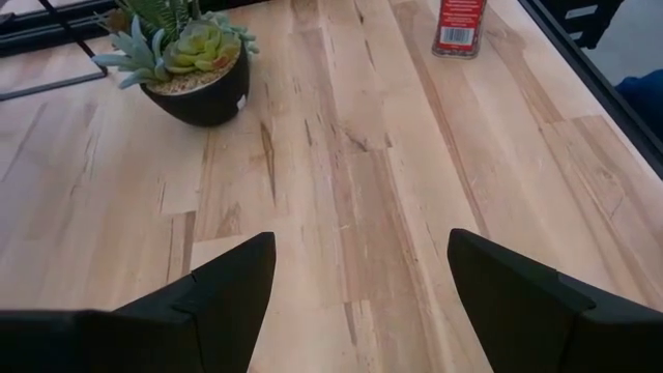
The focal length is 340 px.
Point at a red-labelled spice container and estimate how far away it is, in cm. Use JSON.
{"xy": [457, 42], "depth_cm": 33.8}
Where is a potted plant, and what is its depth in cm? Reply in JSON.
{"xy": [188, 51], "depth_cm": 28.5}
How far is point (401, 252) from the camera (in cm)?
24.6
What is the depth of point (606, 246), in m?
0.228
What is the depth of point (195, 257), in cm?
26.6
